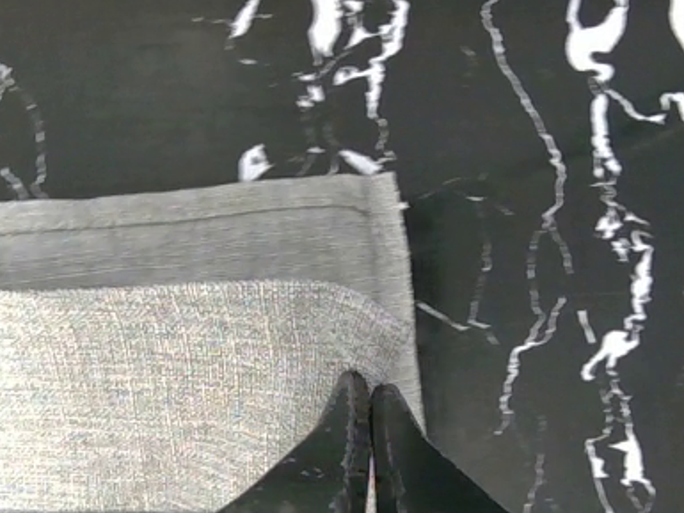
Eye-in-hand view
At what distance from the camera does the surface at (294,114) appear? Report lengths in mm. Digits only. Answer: 211
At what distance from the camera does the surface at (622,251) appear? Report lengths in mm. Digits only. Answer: 227
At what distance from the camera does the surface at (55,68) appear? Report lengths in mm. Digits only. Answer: 201
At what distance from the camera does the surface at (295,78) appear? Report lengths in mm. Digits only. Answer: 212
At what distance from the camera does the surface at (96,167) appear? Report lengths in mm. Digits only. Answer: 201
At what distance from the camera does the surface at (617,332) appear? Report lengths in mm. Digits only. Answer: 226
